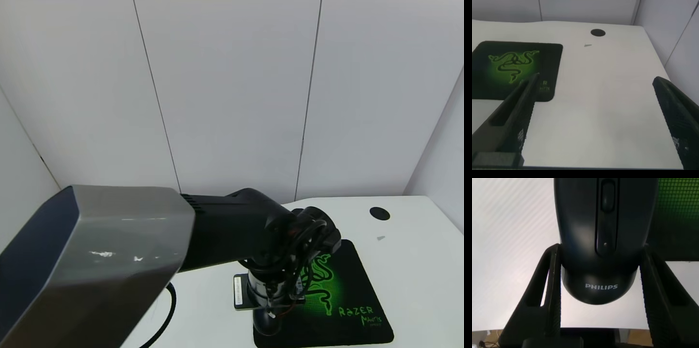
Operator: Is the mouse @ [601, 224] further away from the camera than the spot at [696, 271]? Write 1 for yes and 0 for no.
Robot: 0
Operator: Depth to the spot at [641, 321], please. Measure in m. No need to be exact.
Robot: 0.27 m
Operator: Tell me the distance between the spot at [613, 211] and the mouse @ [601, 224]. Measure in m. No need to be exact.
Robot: 0.01 m
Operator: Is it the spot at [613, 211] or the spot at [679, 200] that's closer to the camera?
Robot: the spot at [613, 211]
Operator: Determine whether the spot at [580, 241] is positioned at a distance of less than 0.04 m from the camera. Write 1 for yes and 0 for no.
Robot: 0
